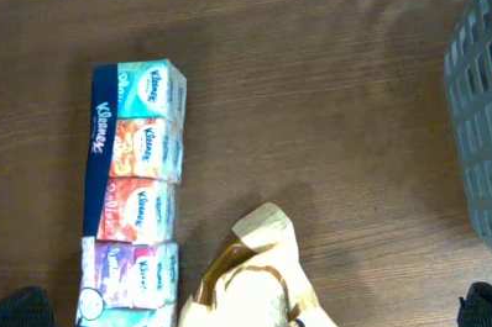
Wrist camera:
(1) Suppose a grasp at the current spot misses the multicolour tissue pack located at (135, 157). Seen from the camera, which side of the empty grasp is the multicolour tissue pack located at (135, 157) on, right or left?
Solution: left
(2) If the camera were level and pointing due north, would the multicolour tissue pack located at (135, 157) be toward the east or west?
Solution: west
